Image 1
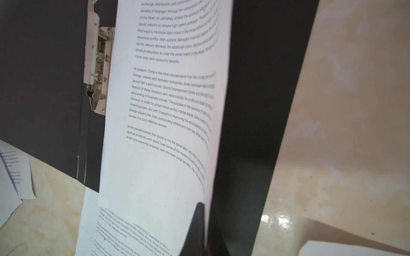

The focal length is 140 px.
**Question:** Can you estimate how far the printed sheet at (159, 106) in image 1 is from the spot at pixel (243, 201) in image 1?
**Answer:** 12.6 centimetres

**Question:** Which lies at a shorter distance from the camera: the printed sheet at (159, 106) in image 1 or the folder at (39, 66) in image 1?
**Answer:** the printed sheet

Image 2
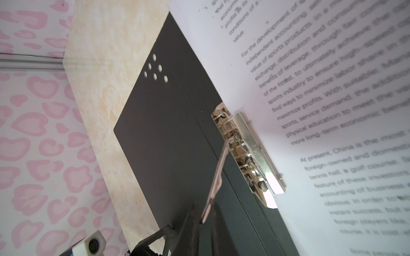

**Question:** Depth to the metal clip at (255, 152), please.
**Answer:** 12.3 centimetres

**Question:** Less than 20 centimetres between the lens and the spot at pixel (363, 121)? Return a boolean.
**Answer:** true

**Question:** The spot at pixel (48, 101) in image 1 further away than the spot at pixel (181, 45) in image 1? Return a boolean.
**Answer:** true

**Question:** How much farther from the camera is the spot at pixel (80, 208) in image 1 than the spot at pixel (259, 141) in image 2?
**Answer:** 10.4 centimetres

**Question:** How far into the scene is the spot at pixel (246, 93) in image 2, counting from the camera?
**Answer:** 11.9 centimetres

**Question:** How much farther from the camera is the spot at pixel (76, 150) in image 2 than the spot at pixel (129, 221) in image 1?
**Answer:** 33.4 centimetres

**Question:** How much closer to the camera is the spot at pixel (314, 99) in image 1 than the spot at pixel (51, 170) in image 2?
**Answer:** 35.7 centimetres

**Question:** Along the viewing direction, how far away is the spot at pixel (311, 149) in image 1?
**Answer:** 11.9 centimetres

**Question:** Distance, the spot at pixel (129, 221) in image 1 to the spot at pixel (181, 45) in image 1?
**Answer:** 21.3 centimetres

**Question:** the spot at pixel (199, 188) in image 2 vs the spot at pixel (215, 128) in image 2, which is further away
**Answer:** the spot at pixel (199, 188) in image 2

